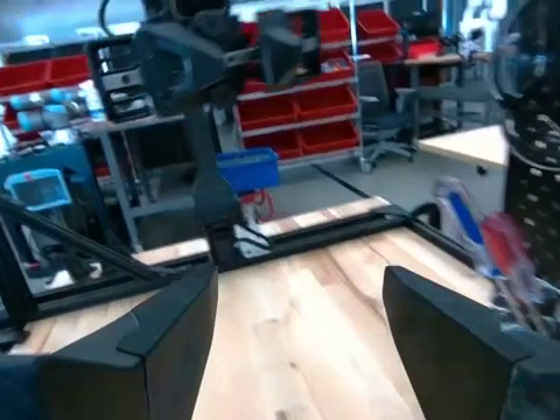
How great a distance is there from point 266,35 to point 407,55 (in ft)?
14.236

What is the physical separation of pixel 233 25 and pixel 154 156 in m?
2.828

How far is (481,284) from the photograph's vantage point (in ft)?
1.838

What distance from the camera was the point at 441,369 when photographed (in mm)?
78

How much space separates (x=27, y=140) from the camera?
2.364 m

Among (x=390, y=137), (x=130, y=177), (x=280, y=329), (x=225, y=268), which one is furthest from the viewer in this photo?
(x=390, y=137)

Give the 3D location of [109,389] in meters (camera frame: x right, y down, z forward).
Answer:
(-0.022, 0.023, 0.047)

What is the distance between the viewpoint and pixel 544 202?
35.0 cm

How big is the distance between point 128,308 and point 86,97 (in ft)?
7.428

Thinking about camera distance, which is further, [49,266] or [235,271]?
[49,266]

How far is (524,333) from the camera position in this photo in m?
0.069

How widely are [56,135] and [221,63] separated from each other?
251.7cm

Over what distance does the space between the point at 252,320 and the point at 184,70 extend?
0.396m

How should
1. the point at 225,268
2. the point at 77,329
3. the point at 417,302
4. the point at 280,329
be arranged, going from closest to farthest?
the point at 417,302 < the point at 280,329 < the point at 77,329 < the point at 225,268

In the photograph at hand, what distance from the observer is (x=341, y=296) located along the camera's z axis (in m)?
0.577

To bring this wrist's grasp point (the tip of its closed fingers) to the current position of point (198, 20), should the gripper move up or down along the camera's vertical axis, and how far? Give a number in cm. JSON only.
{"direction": "up", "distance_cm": 16.5}

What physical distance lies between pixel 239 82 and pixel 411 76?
14.221ft

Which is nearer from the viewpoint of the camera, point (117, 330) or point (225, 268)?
point (117, 330)

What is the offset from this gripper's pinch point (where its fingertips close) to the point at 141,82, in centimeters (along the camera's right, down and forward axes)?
(-10.4, -10.9, 15.2)

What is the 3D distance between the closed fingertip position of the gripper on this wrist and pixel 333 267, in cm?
56.4

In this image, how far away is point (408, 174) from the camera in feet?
11.683

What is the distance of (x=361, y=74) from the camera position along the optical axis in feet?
13.116

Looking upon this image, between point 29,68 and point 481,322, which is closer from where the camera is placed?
point 481,322

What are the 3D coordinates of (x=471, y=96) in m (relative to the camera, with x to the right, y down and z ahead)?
(1.709, -1.016, 3.410)

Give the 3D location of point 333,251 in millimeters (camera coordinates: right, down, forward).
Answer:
(99, 78, 715)

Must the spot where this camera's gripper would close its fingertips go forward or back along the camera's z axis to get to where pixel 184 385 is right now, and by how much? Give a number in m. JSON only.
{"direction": "back", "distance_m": 0.033}

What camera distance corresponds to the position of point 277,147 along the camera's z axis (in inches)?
146.36
